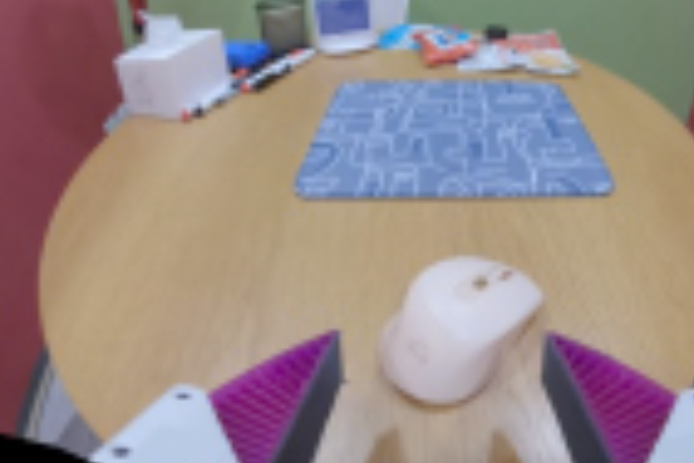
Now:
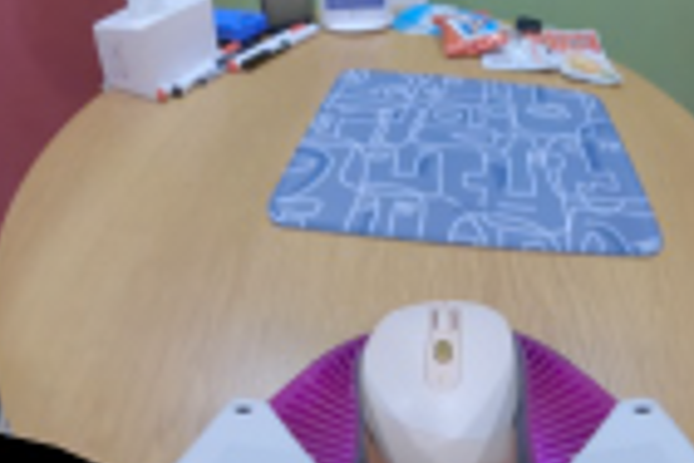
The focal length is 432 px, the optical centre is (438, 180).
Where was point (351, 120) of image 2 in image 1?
[353, 119]
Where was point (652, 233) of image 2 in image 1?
[604, 179]
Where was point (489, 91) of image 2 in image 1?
[464, 88]
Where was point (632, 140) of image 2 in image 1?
[587, 114]
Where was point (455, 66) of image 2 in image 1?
[434, 72]
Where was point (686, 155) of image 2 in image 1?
[637, 122]
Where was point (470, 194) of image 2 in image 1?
[453, 163]
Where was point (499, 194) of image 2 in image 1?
[477, 161]
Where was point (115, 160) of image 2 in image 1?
[152, 168]
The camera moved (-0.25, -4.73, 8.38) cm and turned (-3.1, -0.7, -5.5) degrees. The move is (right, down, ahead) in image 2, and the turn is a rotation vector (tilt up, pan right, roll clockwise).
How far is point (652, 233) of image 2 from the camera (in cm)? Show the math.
Same point in image 1: (604, 179)
Lens distortion: too large to triangulate
Depth by eye ≈ 30.5 cm
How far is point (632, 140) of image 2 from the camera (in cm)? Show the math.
Same point in image 1: (587, 114)
Lens distortion: too large to triangulate
Depth by eye ≈ 41.3 cm
